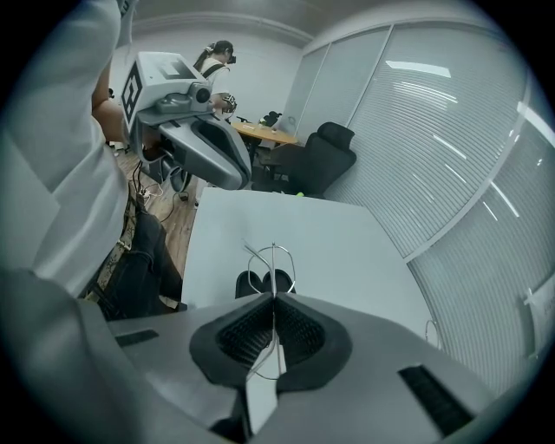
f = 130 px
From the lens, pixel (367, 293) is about 14in away.
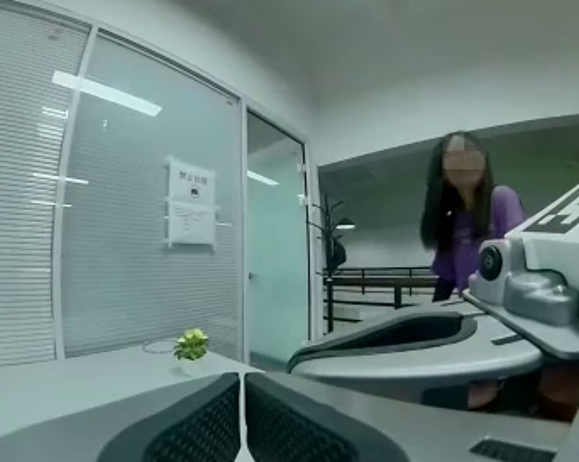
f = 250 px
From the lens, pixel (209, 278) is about 53in away.
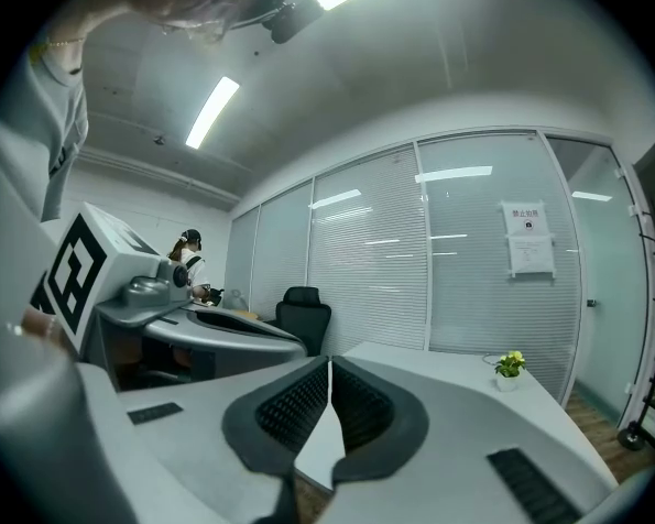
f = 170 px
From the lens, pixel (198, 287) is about 42in away.
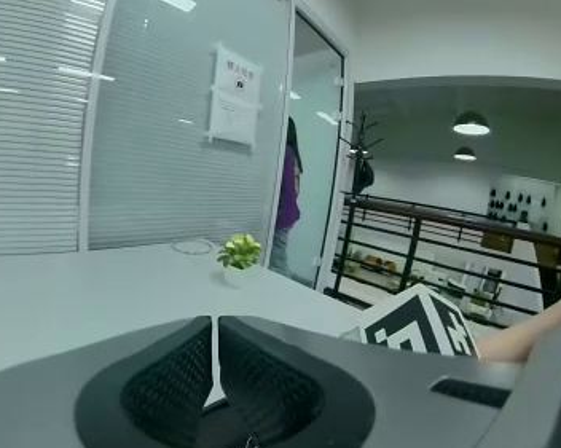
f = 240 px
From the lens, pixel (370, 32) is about 78in away.
